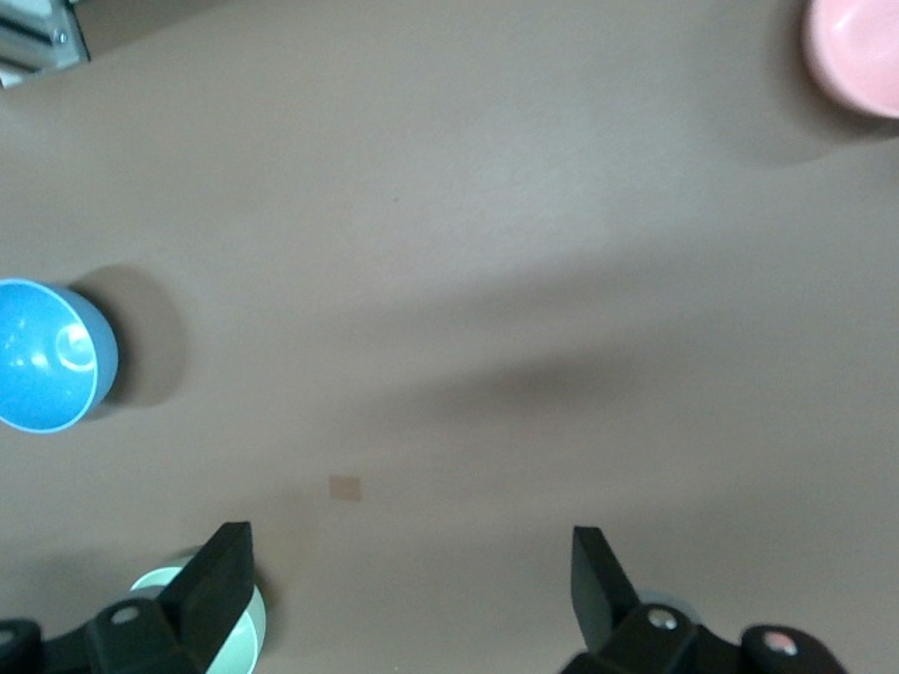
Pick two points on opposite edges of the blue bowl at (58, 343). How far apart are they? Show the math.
True size ≈ 12.5 cm
Edges: (58, 288), (58, 430)
Apparent size = 430 - 288 = 142 px
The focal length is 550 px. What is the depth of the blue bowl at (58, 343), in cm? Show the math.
Depth = focal length × true size / apparent size = 550 × 12.5 / 142 = 48.4 cm
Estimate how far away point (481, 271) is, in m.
0.44
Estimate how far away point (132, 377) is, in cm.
51.3
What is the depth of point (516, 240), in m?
0.43
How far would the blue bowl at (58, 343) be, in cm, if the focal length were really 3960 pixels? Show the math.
Depth = focal length × true size / apparent size = 3960 × 12.5 / 142 = 348.6 cm
